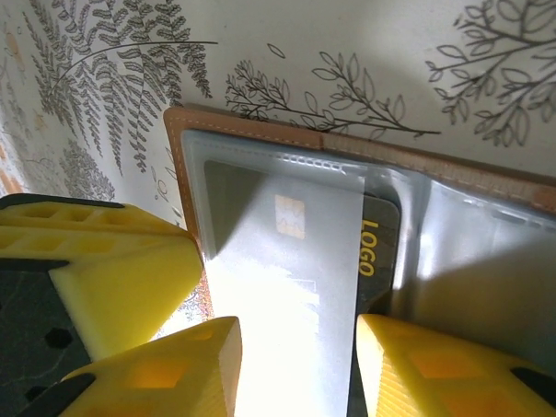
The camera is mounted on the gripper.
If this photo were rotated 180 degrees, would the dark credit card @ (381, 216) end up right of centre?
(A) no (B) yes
A
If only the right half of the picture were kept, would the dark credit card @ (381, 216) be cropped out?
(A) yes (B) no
B
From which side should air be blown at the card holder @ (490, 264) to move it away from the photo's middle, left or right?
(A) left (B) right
A
